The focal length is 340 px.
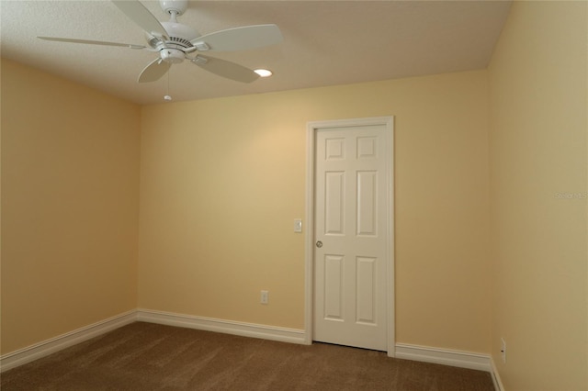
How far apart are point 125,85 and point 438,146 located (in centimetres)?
299

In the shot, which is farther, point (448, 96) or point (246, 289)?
point (246, 289)

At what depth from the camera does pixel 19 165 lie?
280 centimetres

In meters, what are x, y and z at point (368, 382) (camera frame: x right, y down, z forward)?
(0.56, 1.40, 2.56)

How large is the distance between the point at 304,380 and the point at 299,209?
148cm

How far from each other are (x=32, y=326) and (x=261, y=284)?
77.9 inches

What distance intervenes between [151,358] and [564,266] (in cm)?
301

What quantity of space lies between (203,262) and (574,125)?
3.34m

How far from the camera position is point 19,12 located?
2.04 metres

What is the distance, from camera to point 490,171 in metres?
2.76

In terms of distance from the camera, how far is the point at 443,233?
2.91 metres

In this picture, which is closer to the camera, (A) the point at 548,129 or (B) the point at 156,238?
(A) the point at 548,129

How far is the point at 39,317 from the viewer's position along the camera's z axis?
116 inches

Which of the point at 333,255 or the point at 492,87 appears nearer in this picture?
the point at 492,87

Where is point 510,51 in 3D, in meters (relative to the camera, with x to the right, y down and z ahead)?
(1.27, -0.84, 2.01)

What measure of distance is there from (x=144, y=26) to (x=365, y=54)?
5.26 ft

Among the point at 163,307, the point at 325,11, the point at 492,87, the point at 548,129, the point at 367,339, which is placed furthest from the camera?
the point at 163,307

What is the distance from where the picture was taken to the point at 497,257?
2479 millimetres

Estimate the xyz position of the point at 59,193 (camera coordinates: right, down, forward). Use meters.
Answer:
(-2.14, -0.02, 3.12)

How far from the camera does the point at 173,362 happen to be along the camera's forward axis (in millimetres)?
2869

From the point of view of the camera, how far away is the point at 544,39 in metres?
1.42

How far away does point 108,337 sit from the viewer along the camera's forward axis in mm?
3410

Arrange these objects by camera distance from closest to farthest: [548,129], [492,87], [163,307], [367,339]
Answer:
[548,129]
[492,87]
[367,339]
[163,307]
